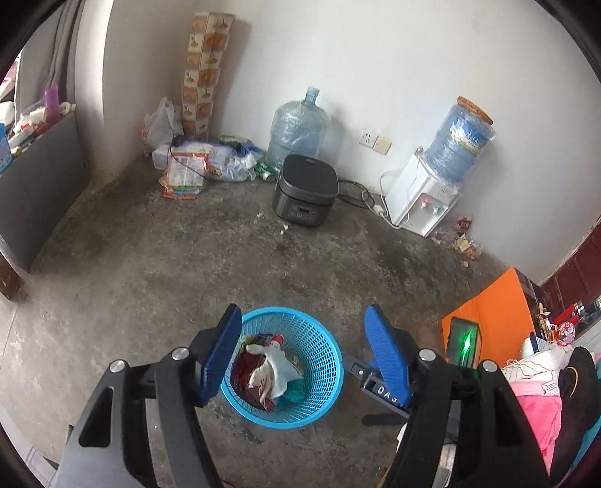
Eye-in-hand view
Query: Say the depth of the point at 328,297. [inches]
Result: Approx. 31.2 in.
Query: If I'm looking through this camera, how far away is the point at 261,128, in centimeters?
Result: Approx. 115.5 cm.
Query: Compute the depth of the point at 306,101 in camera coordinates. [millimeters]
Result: Approx. 883 mm.
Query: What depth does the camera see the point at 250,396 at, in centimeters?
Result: Approx. 39.9 cm.
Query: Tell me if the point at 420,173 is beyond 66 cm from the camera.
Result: Yes.
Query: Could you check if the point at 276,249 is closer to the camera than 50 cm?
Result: No.
